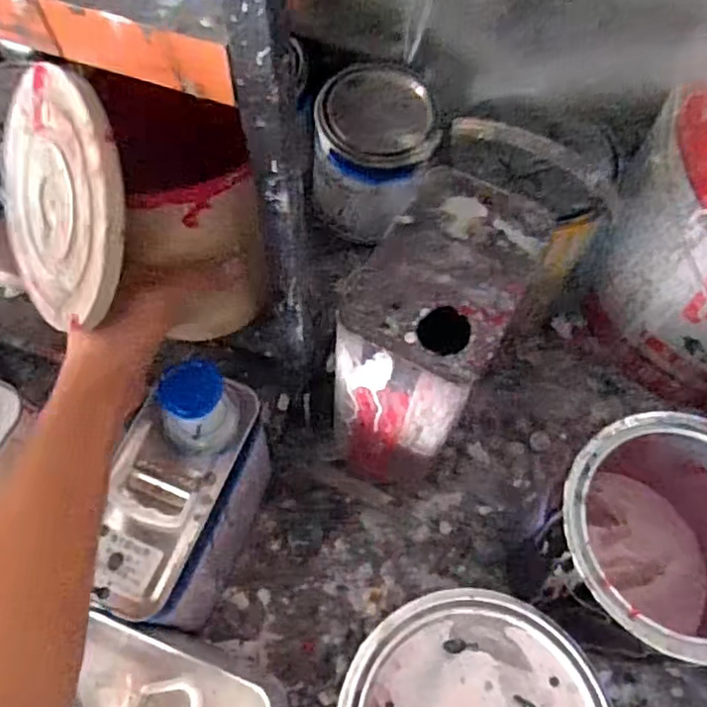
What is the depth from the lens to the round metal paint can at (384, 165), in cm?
56.7
